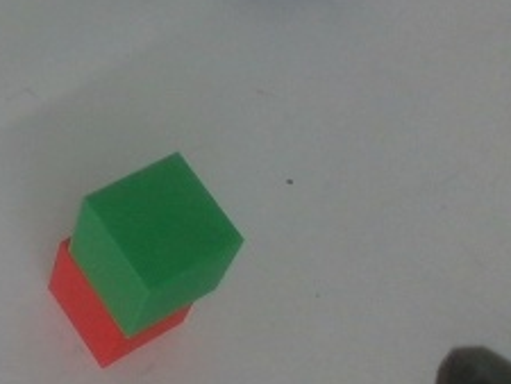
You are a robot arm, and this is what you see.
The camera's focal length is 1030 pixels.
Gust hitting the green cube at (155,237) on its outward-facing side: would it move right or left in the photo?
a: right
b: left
a
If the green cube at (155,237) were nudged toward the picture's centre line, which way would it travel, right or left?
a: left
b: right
b
